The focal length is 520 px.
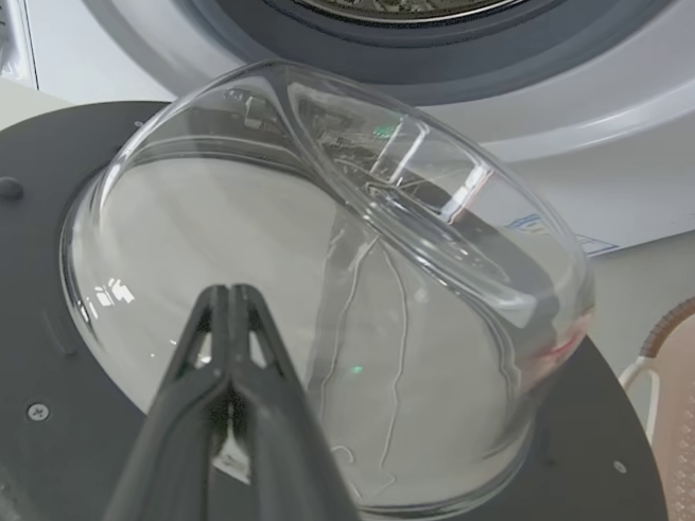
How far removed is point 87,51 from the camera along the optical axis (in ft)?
1.42

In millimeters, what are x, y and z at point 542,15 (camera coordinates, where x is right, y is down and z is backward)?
(140, -182, -433)

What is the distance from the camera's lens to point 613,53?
0.42 meters

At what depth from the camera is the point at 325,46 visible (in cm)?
48.8

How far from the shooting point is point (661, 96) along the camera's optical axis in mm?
452

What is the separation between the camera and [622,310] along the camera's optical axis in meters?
0.72

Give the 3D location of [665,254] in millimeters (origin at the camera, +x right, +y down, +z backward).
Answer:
(354, -7, -690)

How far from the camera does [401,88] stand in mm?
487

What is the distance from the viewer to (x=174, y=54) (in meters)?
0.46

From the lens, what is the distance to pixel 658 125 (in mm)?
482

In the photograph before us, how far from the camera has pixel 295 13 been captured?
0.48 m

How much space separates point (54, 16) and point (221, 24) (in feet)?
0.46

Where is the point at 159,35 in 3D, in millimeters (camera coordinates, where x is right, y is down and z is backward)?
(-163, -198, -439)
